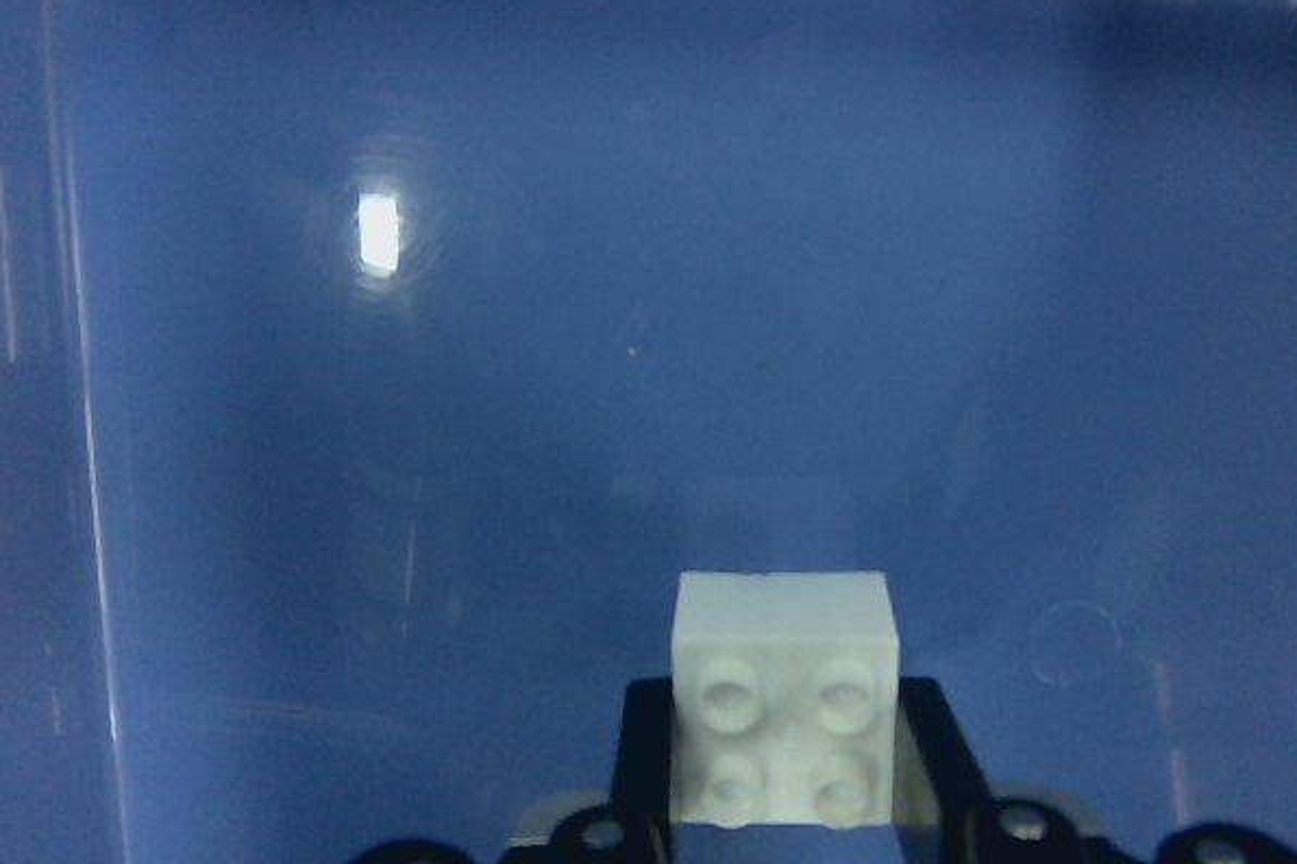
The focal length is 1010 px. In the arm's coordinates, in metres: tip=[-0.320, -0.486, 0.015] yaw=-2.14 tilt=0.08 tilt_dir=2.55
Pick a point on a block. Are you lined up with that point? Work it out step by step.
Block: pixel (786, 658)
Spot straight below the gripper: (780, 742)
Gap right in the image ≈ 0.001 m
Gap up in the image ≈ 0.019 m
Image right, in the arm's axes = (cos(yaw), sin(yaw)) = (cos(-2.14), sin(-2.14)) = (-0.539, -0.842)
Image up, in the arm's axes = (-sin(yaw), cos(yaw)) = (0.842, -0.539)
Move = gap right * image right + gap up * image up = 0.001 * (-0.539, -0.842) + 0.019 * (0.842, -0.539) = (0.015, -0.011) m
Target = tip + move = (-0.320, -0.486) + (0.015, -0.011) = (-0.305, -0.497) m
Distance to move = sqrt(0.015^2 + (-0.011)^2) = 0.019 m
Lined up (within 0.02 m)? 0.019 < 0.02, so yes
